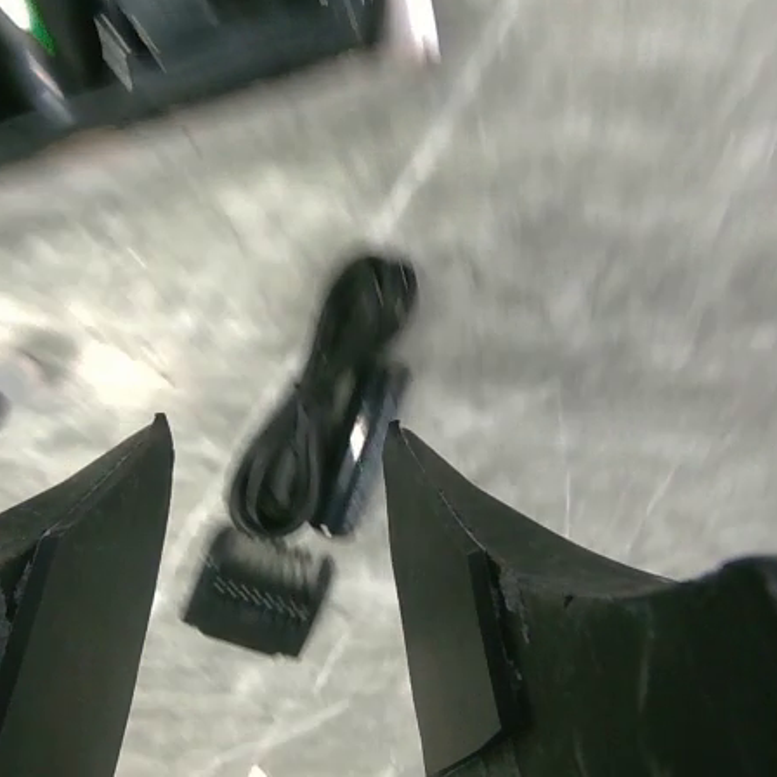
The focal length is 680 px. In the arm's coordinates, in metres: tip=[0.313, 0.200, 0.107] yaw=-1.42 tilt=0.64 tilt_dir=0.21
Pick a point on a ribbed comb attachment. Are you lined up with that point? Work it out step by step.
Ribbed comb attachment: pixel (255, 592)
Spot straight below the gripper: (298, 346)
Offset right in the picture ~ -0.016 m
Offset up in the picture ~ -0.095 m
Picture right, in the arm's axes = (cos(yaw), sin(yaw)) = (cos(-1.42), sin(-1.42)) = (0.150, -0.989)
Picture up, in the arm's axes = (-sin(yaw), cos(yaw)) = (0.989, 0.150)
Move = offset right * picture right + offset up * picture up = -0.016 * (0.150, -0.989) + (-0.095) * (0.989, 0.150) = (-0.096, 0.002) m
Goal = tip + move = (0.313, 0.200) + (-0.096, 0.002) = (0.217, 0.202) m
Length of the move = sqrt((-0.096)**2 + 0.002**2) = 0.096 m
Lined up (within 0.02 m)? 0.096 >= 0.02, so no
